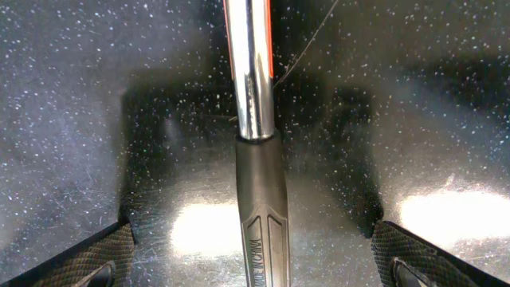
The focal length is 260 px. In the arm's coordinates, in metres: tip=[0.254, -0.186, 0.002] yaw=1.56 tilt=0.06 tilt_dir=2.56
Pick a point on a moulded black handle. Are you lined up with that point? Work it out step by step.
Moulded black handle: at (262, 208)
Spot straight below the gripper: (254, 226)
Gap right in the picture ≈ 0.002 m
Gap up in the picture ≈ 0.020 m
Picture right, in the arm's axes = (cos(yaw), sin(yaw)) = (cos(1.56), sin(1.56)) = (0.011, 1.000)
Picture up, in the arm's axes = (-sin(yaw), cos(yaw)) = (-1.000, 0.011)
Move = gap right × picture right + gap up × picture up = 0.002 × (0.011, 1.000) + 0.020 × (-1.000, 0.011) = (-0.020, 0.002) m
New position = tip + move = (0.254, -0.186) + (-0.020, 0.002) = (0.234, -0.184) m
Distance to move = √((-0.020)² + 0.002²) = 0.02010 m
Lined up (within 0.02 m)? 0.02010 ≥ 0.02, so no
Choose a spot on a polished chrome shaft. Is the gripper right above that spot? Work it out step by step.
Polished chrome shaft: at (251, 72)
Spot straight below the gripper: (254, 226)
Gap right in the picture ≈ -0.003 m
Gap up in the picture ≈ 0.059 m
Picture right, in the arm's axes = (cos(yaw), sin(yaw)) = (cos(1.56), sin(1.56)) = (0.011, 1.000)
Picture up, in the arm's axes = (-sin(yaw), cos(yaw)) = (-1.000, 0.011)
Move = gap right × picture right + gap up × picture up = -0.003 × (0.011, 1.000) + 0.059 × (-1.000, 0.011) = (-0.059, -0.002) m
New position = tip + move = (0.254, -0.186) + (-0.059, -0.002) = (0.195, -0.188) m
Distance to move = √((-0.059)² + (-0.002)²) = 0.059 m
Lined up (within 0.02 m)? 0.059 ≥ 0.02, so no
